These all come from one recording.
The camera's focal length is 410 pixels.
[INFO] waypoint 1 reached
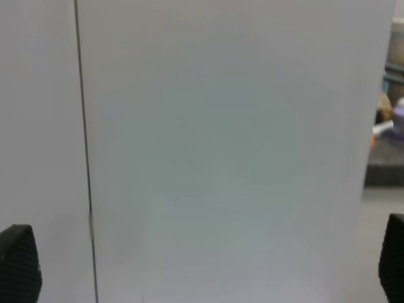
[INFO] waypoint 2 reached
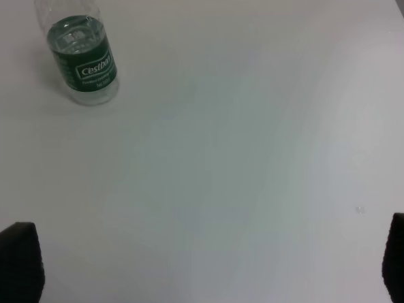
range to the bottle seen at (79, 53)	0.41 meters
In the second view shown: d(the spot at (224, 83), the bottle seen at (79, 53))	0.17 meters
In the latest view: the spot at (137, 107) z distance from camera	0.47 meters
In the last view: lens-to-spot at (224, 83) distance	0.49 meters
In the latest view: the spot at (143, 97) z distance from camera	0.48 meters
